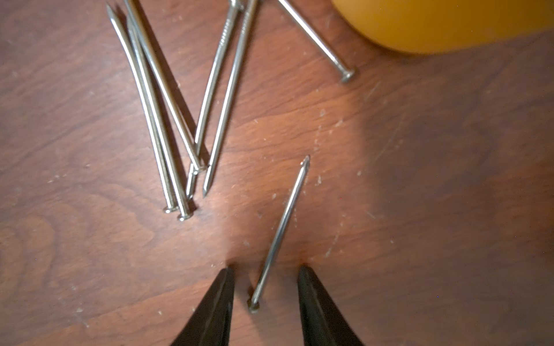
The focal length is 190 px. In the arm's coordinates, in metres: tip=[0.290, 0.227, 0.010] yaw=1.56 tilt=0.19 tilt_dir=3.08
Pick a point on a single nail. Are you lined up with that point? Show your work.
Single nail: at (282, 230)
Where the gripper would land: (268, 280)
Gap right in the image ~ 0.006 m
Gap up in the image ~ 0.025 m
Image right, in the arm's axes = (cos(yaw), sin(yaw)) = (cos(1.56), sin(1.56)) = (0.011, 1.000)
Image up, in the arm's axes = (-sin(yaw), cos(yaw)) = (-1.000, 0.011)
Move = gap right * image right + gap up * image up = 0.006 * (0.011, 1.000) + 0.025 * (-1.000, 0.011) = (-0.025, 0.006) m
Target = tip + move = (0.290, 0.227) + (-0.025, 0.006) = (0.265, 0.233) m
Distance to move = sqrt((-0.025)**2 + 0.006**2) = 0.026 m
Lined up (within 0.02 m)? 0.026 >= 0.02, so no
